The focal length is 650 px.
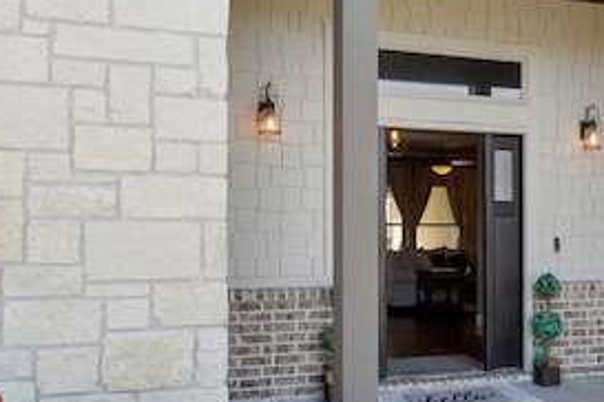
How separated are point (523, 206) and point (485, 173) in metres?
0.46

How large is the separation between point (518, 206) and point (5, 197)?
425 centimetres

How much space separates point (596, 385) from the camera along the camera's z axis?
5114 millimetres

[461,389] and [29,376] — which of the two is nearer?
[29,376]

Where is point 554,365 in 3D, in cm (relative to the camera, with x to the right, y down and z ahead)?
(217, 142, 518)

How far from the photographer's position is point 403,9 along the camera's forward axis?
5.44 m

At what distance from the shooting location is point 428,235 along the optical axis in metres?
12.4

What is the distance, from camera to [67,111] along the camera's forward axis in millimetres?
2656

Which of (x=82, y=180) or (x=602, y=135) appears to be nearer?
(x=82, y=180)

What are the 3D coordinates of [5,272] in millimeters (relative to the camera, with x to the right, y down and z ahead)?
(-1037, 271, 2596)

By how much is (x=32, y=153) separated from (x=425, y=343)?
537cm

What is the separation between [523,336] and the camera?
5.50 m

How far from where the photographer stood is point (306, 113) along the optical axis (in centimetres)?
533

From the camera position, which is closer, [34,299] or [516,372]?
[34,299]

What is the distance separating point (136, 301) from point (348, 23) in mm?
1682

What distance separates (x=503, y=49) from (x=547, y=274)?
2050 millimetres

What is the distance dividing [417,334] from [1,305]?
233 inches

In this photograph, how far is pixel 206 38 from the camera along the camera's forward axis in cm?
274

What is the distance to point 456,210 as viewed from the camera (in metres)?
12.2

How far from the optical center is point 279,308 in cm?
522

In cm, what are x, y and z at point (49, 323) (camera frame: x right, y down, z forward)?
(-90, 46, 260)
